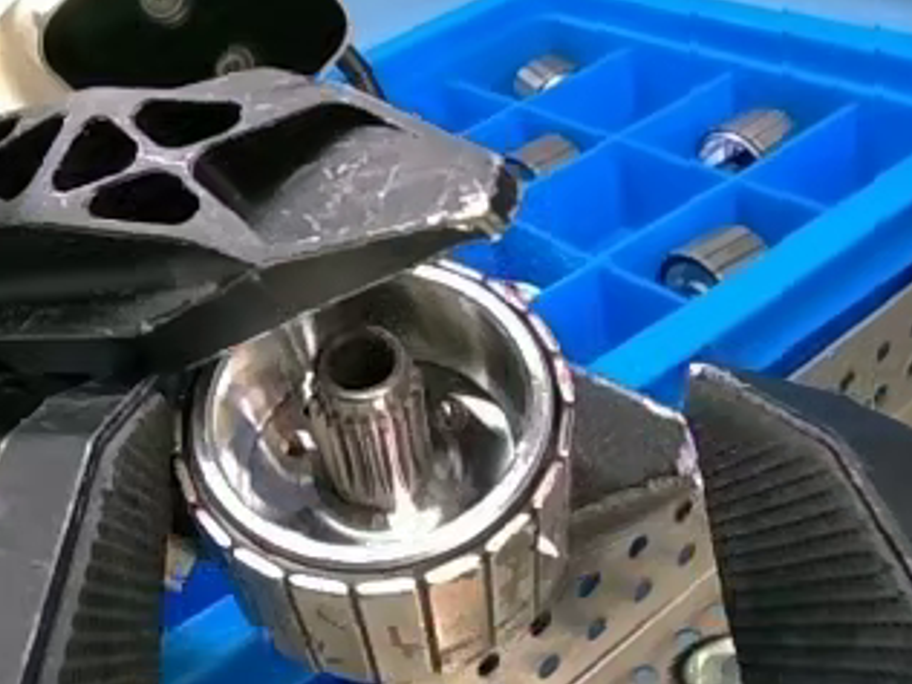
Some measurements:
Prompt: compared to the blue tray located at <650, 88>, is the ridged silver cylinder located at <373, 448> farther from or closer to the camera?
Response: Closer.

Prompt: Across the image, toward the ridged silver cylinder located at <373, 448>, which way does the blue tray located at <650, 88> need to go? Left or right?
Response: Left.

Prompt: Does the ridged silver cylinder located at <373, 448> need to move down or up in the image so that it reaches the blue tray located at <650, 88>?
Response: Up.

